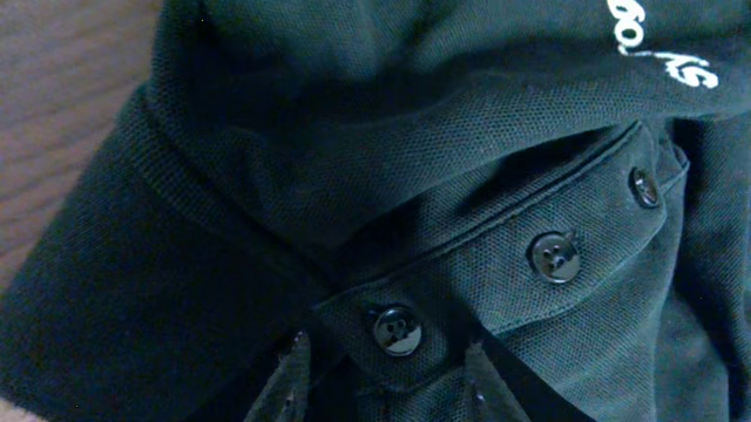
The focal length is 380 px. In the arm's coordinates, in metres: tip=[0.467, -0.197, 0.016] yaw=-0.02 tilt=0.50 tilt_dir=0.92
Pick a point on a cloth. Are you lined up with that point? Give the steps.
Cloth: at (356, 144)
Spot straight below the gripper: (374, 345)
Error right in the picture ≈ -0.007 m
Error up in the picture ≈ 0.049 m
Picture right, in the arm's axes = (cos(yaw), sin(yaw)) = (cos(-0.02), sin(-0.02)) = (1.000, -0.020)
Picture up, in the arm's axes = (-sin(yaw), cos(yaw)) = (0.020, 1.000)
Move = error right × picture right + error up × picture up = -0.007 × (1.000, -0.020) + 0.049 × (0.020, 1.000) = (-0.006, 0.049) m
New position = tip + move = (0.467, -0.197) + (-0.006, 0.049) = (0.461, -0.148) m
Length of the move = √((-0.006)² + 0.049²) = 0.049 m
Lined up (within 0.02 m)? 0.049 ≥ 0.02, so no
